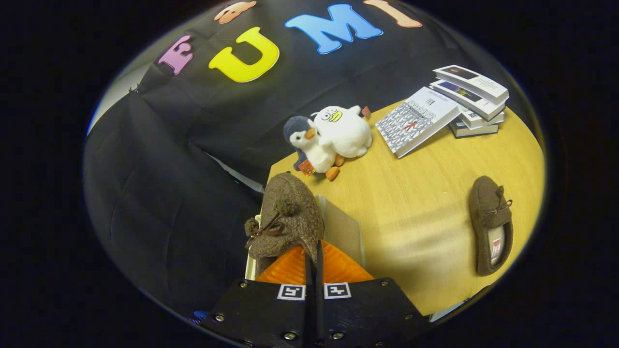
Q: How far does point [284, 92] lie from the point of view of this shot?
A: 0.608 meters, roughly.
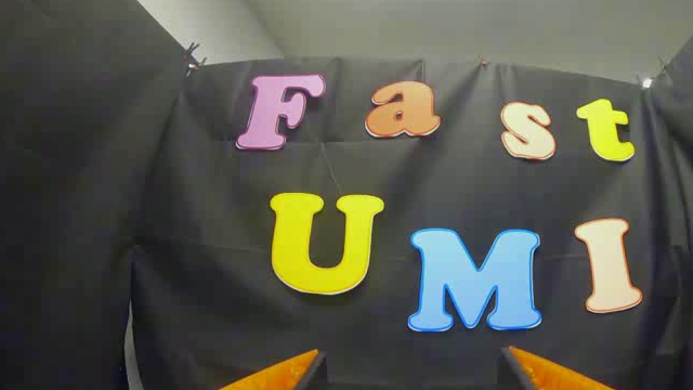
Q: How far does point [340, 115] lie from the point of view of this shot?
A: 1.151 meters, roughly.
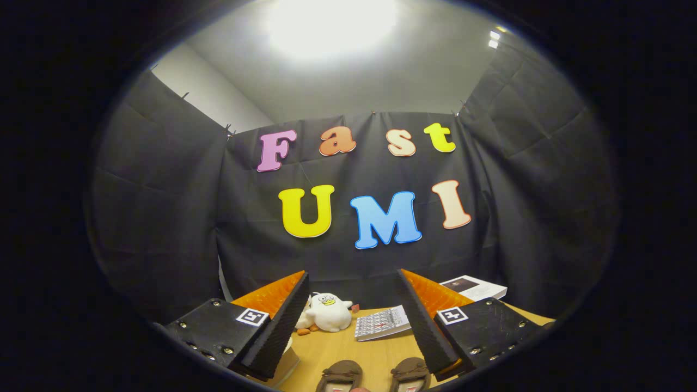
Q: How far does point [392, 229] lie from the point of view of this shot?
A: 0.903 meters, roughly.
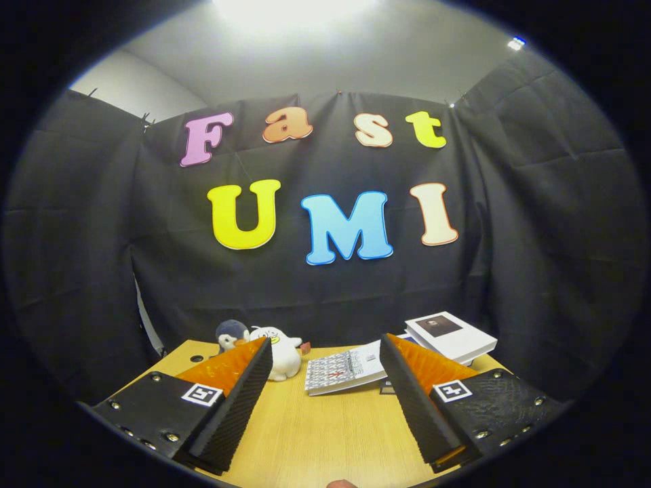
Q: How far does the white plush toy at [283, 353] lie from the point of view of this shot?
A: 0.557 meters, roughly.
